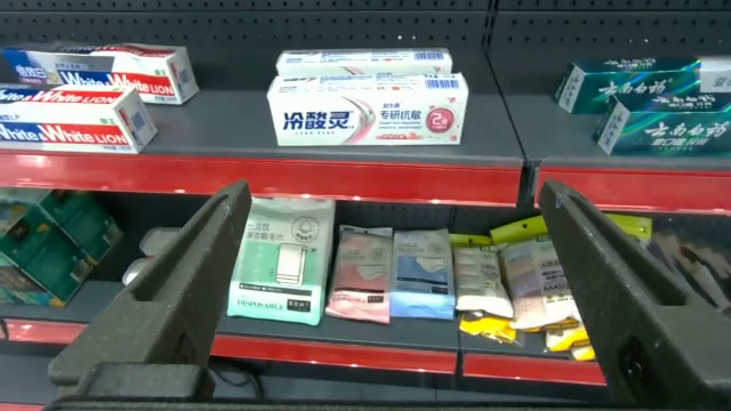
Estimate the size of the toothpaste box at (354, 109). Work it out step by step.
Physical span ≈ 18.3 cm
Edges: (271, 110), (465, 109)
Span in pixels = sqrt((465 - 271)^2 + (110 - 109)^2) = 194 px
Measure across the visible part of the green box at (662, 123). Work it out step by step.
Physical span ≈ 5.5 cm
Edges: (662, 96), (662, 155)
Span in pixels = 155 - 96 = 59 px
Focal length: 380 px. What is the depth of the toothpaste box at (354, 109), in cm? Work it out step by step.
Depth = focal length * physical span / span in pixels = 380 * 18.3 / 194 = 35.8 cm
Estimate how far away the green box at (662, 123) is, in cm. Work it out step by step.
Depth = focal length * physical span / span in pixels = 380 * 5.5 / 59 = 35.4 cm
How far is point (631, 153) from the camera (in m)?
0.36
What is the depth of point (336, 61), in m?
0.41
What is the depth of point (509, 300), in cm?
68.5
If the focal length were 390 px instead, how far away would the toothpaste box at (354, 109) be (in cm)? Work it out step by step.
Depth = focal length * physical span / span in pixels = 390 * 18.3 / 194 = 36.8 cm
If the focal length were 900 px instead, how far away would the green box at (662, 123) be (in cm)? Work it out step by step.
Depth = focal length * physical span / span in pixels = 900 * 5.5 / 59 = 83.9 cm
